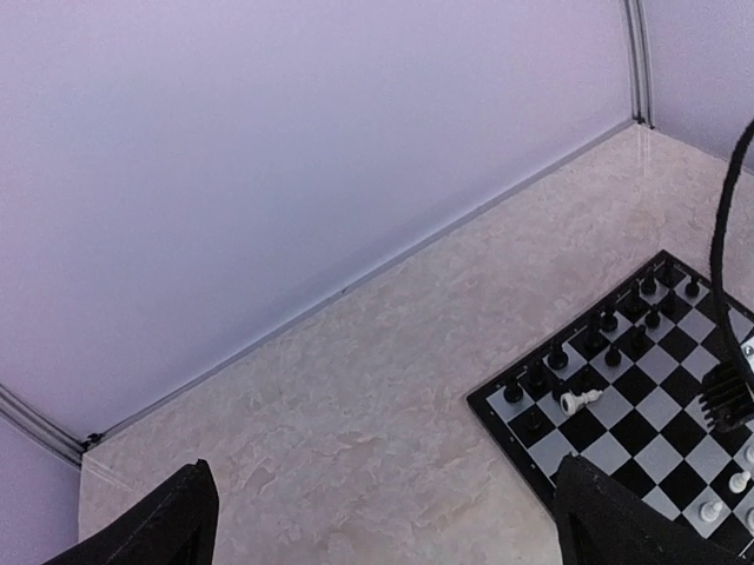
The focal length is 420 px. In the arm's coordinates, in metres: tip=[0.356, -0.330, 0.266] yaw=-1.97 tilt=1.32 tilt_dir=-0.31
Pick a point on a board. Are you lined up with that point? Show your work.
Board: at (660, 405)
Where the gripper would land if it went straight down: below the image
Offset right in the image ≈ 0.167 m
Offset up in the image ≈ 0.108 m
Image right, in the arm's axes = (cos(yaw), sin(yaw)) = (cos(-1.97), sin(-1.97)) = (-0.389, -0.921)
Image up, in the arm's axes = (-sin(yaw), cos(yaw)) = (0.921, -0.389)
Move = offset right × image right + offset up × image up = 0.167 × (-0.389, -0.921) + 0.108 × (0.921, -0.389) = (0.035, -0.196) m
Target = tip + move = (0.356, -0.330) + (0.035, -0.196) = (0.391, -0.526) m
Distance to move = √(0.035² + (-0.196)²) = 0.199 m
Lined up (within 0.02 m)? 0.199 ≥ 0.02, so no
